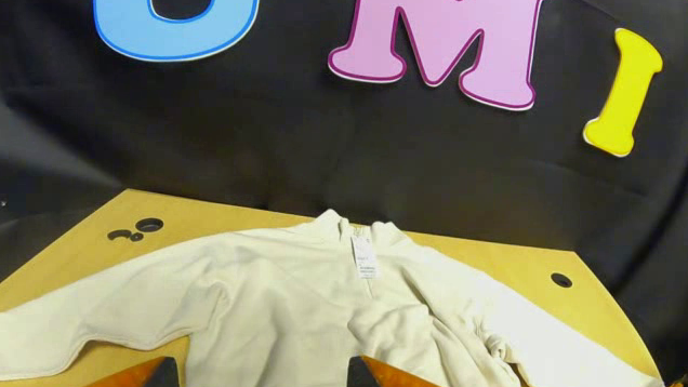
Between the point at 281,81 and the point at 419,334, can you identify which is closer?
the point at 419,334

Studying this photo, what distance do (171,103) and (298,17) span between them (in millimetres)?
278

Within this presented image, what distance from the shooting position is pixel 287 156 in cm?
60.6

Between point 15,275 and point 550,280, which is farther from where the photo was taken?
point 550,280

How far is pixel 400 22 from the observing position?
454mm

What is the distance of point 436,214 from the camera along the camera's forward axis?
67.0cm

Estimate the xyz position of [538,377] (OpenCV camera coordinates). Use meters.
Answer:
(0.251, 0.238, 0.314)

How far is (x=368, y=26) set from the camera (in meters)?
0.46

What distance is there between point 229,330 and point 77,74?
59.7 centimetres

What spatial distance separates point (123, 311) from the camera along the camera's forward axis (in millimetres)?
359

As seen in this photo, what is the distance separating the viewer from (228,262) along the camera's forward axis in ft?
1.69

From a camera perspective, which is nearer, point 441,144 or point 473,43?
point 473,43

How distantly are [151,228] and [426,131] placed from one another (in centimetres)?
53.1

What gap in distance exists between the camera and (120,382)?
0.314 feet

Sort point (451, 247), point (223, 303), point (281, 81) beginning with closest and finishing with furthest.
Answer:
point (223, 303) < point (281, 81) < point (451, 247)

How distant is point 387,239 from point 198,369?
418mm

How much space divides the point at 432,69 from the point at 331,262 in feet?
1.26

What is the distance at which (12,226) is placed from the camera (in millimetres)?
526

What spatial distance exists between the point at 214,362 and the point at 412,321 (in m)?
0.25

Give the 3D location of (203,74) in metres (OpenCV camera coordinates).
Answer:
(-0.219, -0.228, 0.503)

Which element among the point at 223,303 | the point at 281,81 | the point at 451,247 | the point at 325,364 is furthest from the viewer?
the point at 451,247

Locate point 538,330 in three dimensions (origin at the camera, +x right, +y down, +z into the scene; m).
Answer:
(0.296, 0.213, 0.412)

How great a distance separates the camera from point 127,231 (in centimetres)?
54.2
